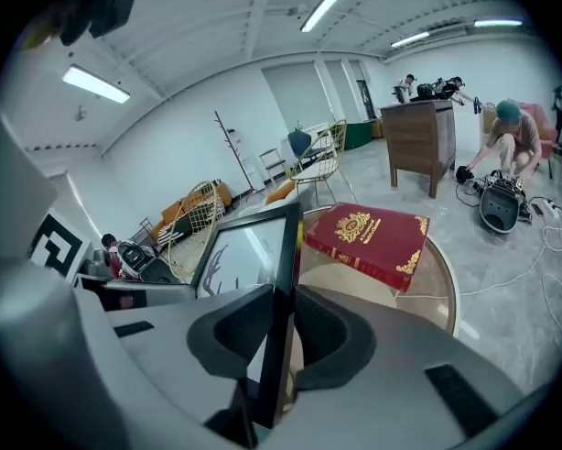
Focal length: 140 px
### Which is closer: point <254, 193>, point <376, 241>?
point <376, 241>

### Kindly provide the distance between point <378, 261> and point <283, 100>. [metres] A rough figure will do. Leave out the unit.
3.5

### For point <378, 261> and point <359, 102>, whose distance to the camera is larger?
point <359, 102>

